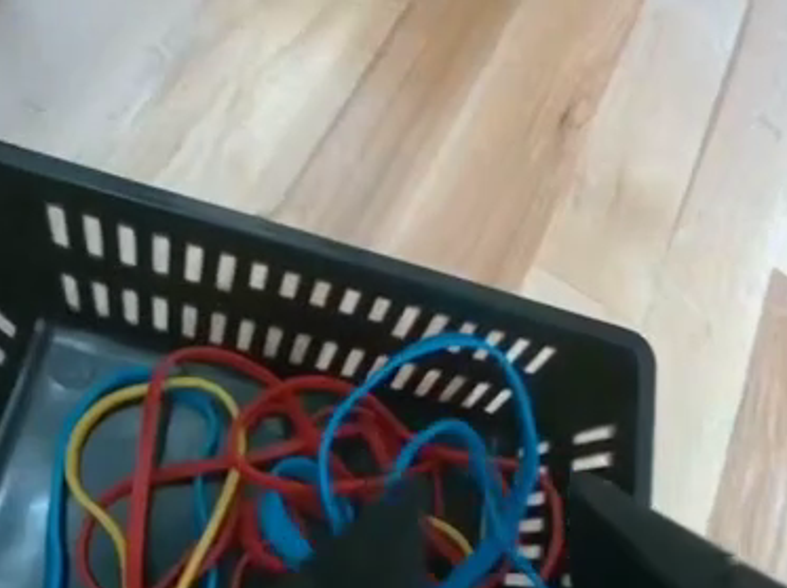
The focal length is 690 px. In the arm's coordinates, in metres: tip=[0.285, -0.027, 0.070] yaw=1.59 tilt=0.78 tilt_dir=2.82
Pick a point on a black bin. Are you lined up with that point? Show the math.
Black bin: pixel (36, 336)
Where the gripper would land if lowered straight down: (383, 563)
Error right in the picture ≈ -0.090 m
Error up in the picture ≈ 0.049 m
Picture right, in the arm's axes = (cos(yaw), sin(yaw)) = (cos(1.59), sin(1.59)) = (-0.019, 1.000)
Picture up, in the arm's axes = (-sin(yaw), cos(yaw)) = (-1.000, -0.019)
Move = error right · picture right + error up · picture up = -0.090 · (-0.019, 1.000) + 0.049 · (-1.000, -0.019) = (-0.047, -0.091) m
Target = tip + move = (0.285, -0.027) + (-0.047, -0.091) = (0.238, -0.118) m
Length of the move = √((-0.047)² + (-0.091)²) = 0.102 m
Lined up (within 0.02 m)? 0.102 ≥ 0.02, so no
